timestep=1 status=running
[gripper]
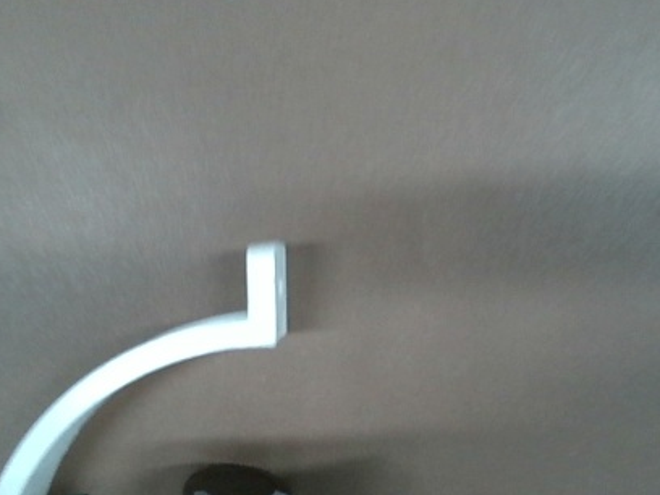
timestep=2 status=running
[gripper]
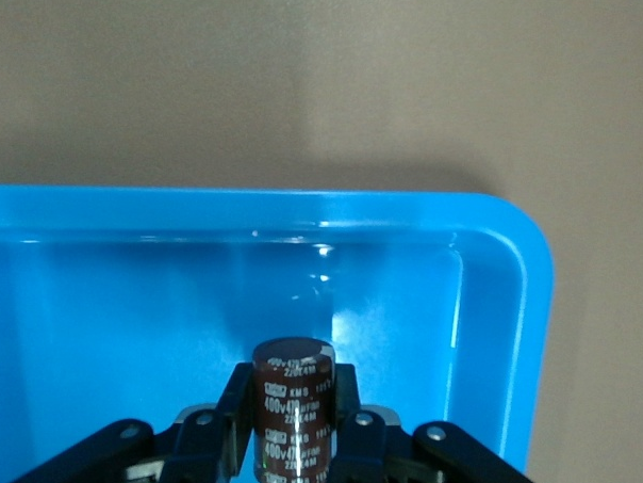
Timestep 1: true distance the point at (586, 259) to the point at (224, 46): 11.7 cm
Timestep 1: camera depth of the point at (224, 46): 17.6 cm
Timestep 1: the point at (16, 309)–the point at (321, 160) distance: 9.9 cm
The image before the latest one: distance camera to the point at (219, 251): 17.9 cm
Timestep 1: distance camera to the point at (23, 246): 17.9 cm
